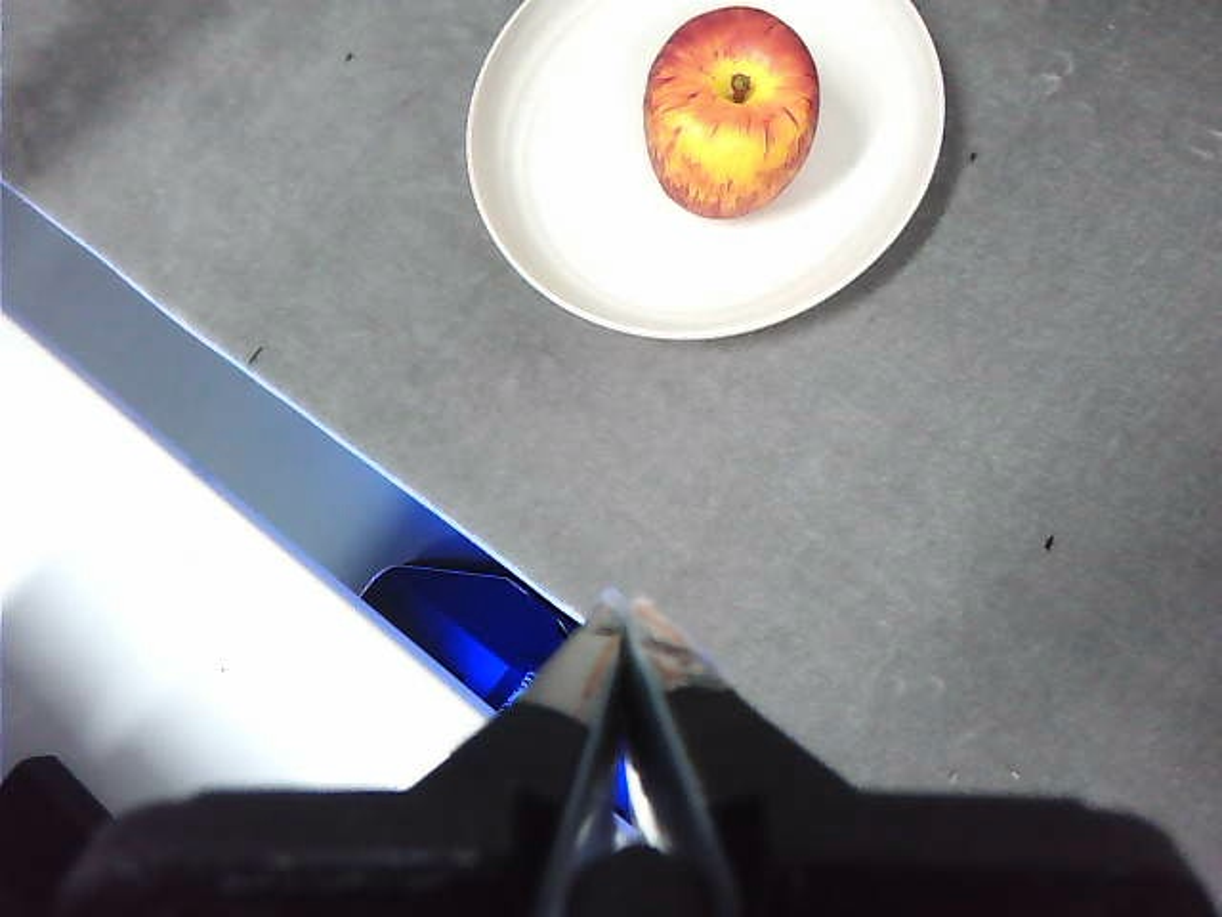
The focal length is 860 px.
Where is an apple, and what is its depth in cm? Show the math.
Location: (734, 109)
Opposite edges: (644, 112), (818, 112)
Apparent size = 818 - 644 = 174 px
True size ≈ 6.5 cm
Distance from the camera = focal length * true size / apparent size = 860 * 6.5 / 174 = 32.1 cm
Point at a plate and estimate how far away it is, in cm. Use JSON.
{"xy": [573, 191], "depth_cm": 39.1}
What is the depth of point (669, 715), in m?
0.09
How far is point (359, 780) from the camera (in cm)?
36.9
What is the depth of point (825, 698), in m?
0.33
